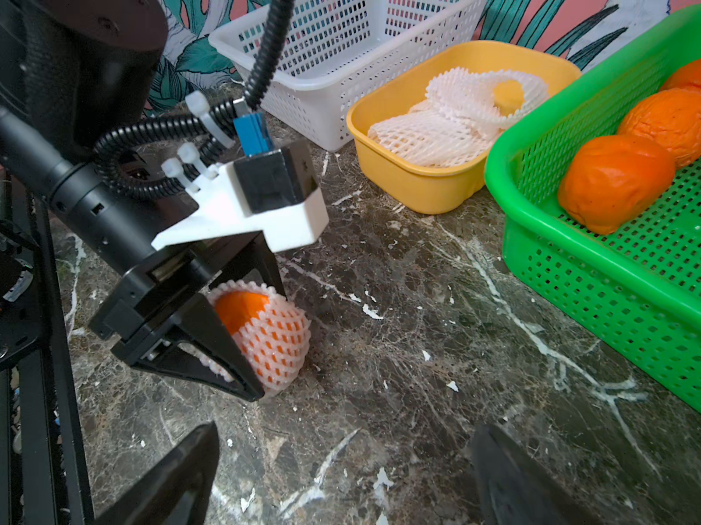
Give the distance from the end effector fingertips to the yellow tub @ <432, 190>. 239mm in a straight line.
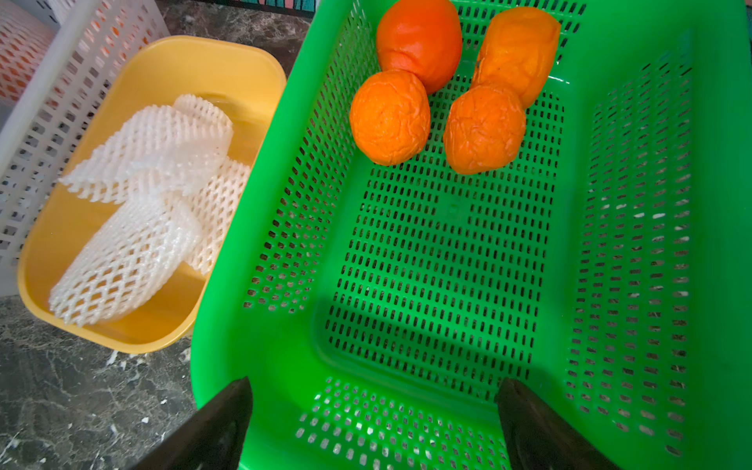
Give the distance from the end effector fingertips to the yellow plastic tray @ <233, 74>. 283mm in a straight line.
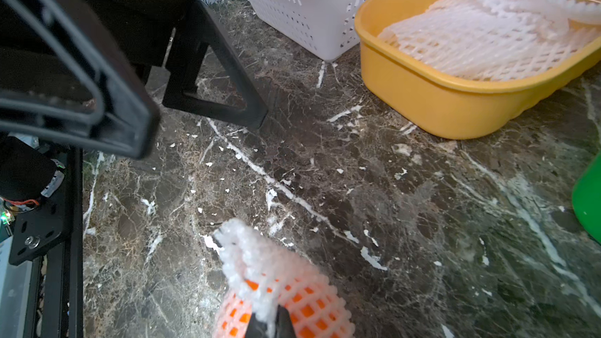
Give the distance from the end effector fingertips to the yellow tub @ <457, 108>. 192mm in a straight line.
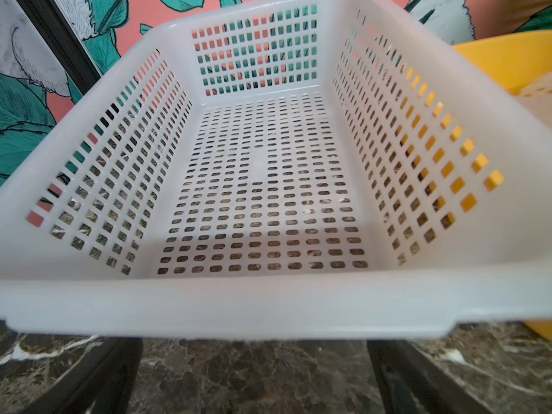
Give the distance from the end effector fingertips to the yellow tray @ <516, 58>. 329mm in a straight line.
